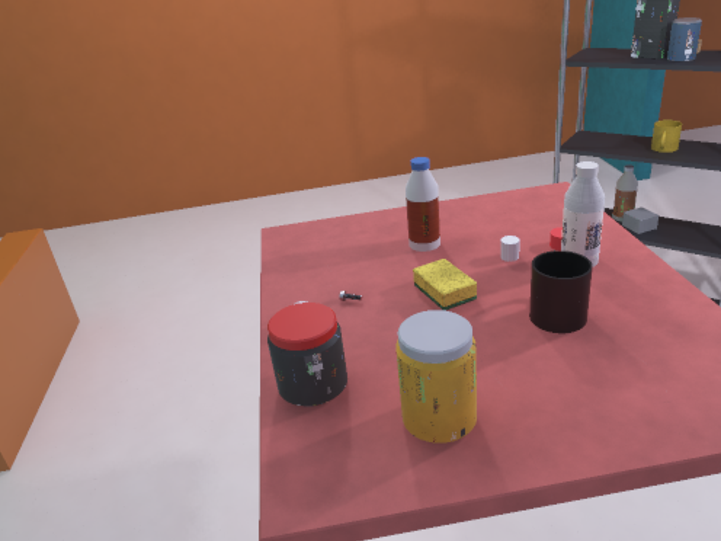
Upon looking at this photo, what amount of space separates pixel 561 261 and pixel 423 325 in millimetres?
291

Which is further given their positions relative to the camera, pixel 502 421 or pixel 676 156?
pixel 676 156

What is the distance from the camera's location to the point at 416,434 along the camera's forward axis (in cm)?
66.1

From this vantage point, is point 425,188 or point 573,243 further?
point 425,188

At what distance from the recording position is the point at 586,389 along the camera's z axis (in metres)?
0.710

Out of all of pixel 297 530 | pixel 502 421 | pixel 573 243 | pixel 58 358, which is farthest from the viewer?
pixel 58 358

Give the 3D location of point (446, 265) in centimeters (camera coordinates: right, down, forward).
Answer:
(13.2, -0.7, 93.1)

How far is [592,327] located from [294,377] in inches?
15.73

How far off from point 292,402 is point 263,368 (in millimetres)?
94

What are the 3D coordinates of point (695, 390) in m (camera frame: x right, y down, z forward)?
(0.378, 0.135, 0.690)

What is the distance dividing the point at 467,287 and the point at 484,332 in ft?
0.263

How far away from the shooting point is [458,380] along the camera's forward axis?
2.019 ft

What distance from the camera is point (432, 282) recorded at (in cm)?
89.2

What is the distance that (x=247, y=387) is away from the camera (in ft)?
6.747

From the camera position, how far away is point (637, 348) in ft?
2.506

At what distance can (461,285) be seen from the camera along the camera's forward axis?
87.7cm

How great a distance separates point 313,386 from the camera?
2.330 ft

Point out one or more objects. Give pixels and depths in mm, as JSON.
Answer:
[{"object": "sponge", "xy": [445, 284], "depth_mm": 884}, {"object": "mug", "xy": [560, 295], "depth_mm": 778}, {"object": "jar", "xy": [438, 375], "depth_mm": 607}, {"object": "bottle", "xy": [422, 207], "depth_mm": 999}]
